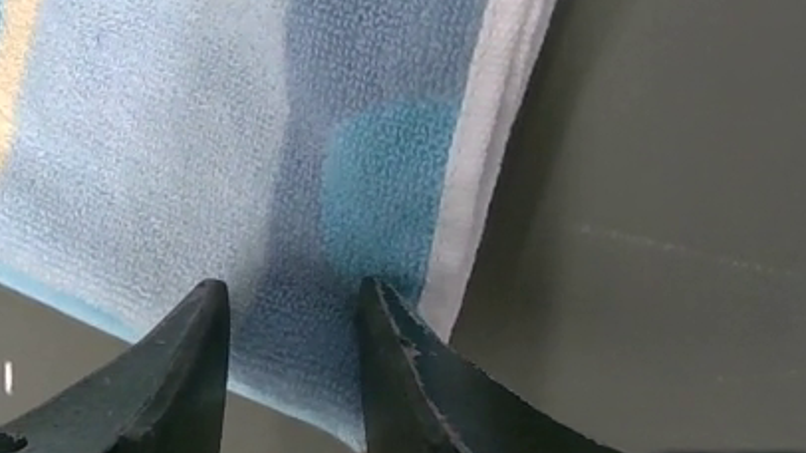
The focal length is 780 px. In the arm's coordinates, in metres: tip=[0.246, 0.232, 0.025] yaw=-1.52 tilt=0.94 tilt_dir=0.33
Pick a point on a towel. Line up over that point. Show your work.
Towel: pixel (118, 4)
Going straight down, the gripper lands at: (294, 297)
Offset right in the picture ≈ -0.037 m
Offset up in the picture ≈ 0.058 m
Picture right, in the arm's axes = (cos(yaw), sin(yaw)) = (cos(-1.52), sin(-1.52)) = (0.051, -0.999)
Picture up, in the arm's axes = (-sin(yaw), cos(yaw)) = (0.999, 0.051)
Move = offset right · picture right + offset up · picture up = -0.037 · (0.051, -0.999) + 0.058 · (0.999, 0.051) = (0.056, 0.040) m
Target = tip + move = (0.246, 0.232) + (0.056, 0.040) = (0.302, 0.272) m
Length of the move = √(0.056² + 0.040²) = 0.069 m
Lined up before the move (within 0.02 m)? 0.069 ≥ 0.02, so no
